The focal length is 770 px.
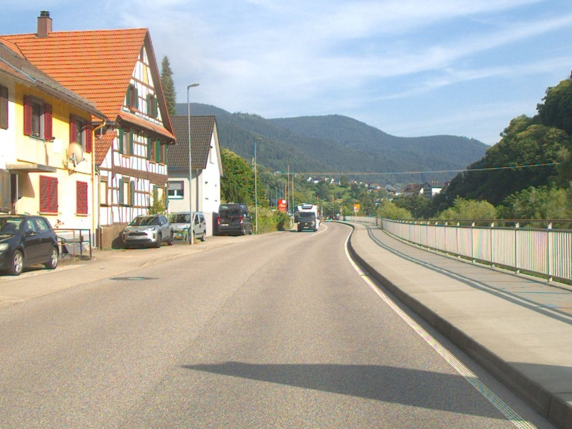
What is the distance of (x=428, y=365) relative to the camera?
26.7ft

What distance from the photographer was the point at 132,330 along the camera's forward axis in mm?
10771

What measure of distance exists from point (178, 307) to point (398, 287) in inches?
187

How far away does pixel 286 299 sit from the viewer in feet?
49.6

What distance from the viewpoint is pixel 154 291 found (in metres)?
16.7

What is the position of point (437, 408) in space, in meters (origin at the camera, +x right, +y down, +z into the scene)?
(1.25, 1.53, 6.34)

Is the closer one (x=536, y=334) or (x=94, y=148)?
(x=536, y=334)

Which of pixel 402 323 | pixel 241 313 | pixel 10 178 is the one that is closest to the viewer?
pixel 402 323

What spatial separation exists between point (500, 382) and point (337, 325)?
4.18 m

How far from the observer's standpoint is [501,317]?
1057cm

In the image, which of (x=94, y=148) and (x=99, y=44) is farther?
(x=99, y=44)

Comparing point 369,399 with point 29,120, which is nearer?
point 369,399

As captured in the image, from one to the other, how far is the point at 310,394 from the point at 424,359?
2147 millimetres

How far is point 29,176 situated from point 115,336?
18.1m

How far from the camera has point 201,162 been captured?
58247 millimetres

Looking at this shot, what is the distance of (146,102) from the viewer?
43.4 metres

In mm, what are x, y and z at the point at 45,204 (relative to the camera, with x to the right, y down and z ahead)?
(-8701, -337, 28315)

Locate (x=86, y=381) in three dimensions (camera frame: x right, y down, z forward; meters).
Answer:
(-1.92, 1.53, 7.51)

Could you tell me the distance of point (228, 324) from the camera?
11425mm

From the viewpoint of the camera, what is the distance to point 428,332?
418 inches

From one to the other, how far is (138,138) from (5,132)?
16.8 metres

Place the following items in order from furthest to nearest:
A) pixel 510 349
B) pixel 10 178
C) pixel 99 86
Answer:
1. pixel 99 86
2. pixel 10 178
3. pixel 510 349

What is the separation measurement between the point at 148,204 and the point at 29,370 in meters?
35.9
